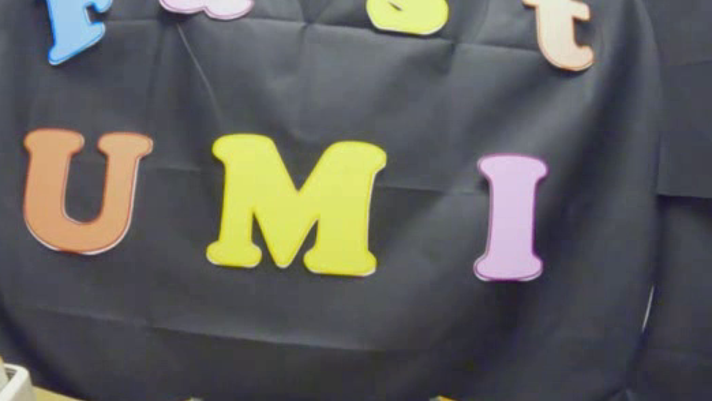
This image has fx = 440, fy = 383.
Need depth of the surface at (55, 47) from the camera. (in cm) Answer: 79.6 cm, roughly.
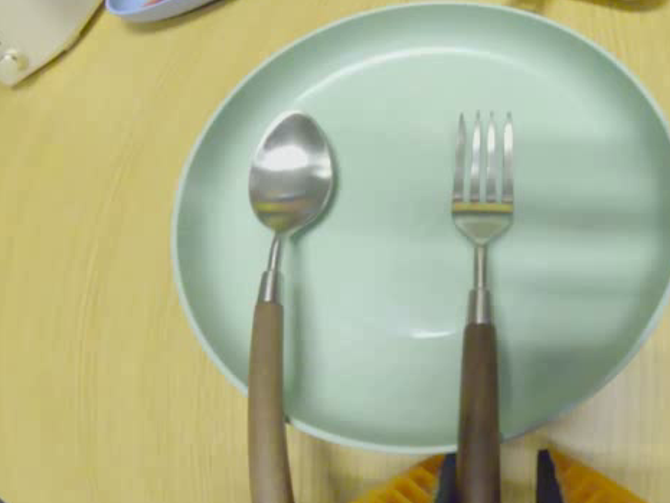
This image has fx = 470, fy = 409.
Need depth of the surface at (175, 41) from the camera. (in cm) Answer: 29.8 cm, roughly.
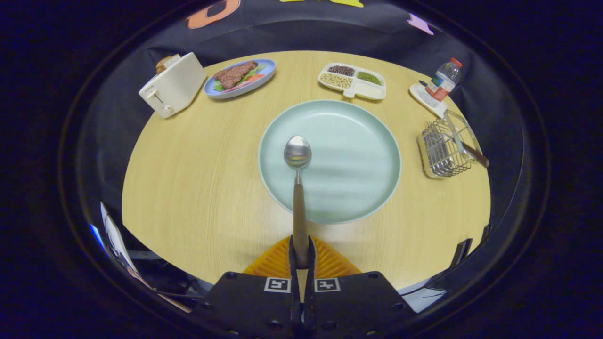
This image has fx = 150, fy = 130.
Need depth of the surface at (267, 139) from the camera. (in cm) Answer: 20.9 cm, roughly.
